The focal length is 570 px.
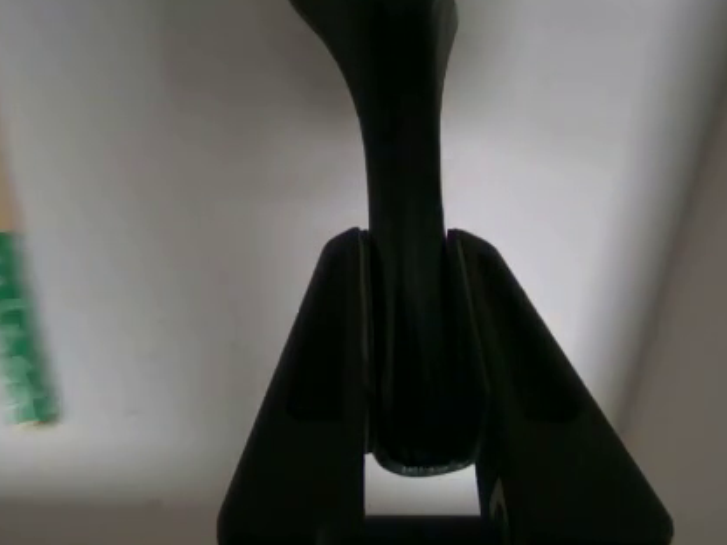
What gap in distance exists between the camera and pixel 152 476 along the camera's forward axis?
25.1cm

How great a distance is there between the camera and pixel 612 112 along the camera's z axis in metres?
0.201

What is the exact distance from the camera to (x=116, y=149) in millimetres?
204

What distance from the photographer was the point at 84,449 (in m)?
0.245

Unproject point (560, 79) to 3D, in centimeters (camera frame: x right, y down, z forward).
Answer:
(6.8, -6.6, 19.3)

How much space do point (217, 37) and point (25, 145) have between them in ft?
0.257

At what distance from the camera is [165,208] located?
21.4 centimetres

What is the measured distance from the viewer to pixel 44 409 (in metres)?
0.237

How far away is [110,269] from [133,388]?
5.2 cm

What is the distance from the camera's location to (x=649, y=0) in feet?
0.601

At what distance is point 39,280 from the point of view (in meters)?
0.215

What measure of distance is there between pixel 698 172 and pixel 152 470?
9.94 inches

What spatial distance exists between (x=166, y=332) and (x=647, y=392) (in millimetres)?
195

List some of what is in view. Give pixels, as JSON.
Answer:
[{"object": "dark utensil", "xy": [395, 124]}]

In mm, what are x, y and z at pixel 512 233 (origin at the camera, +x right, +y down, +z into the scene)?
(58, -15, 220)
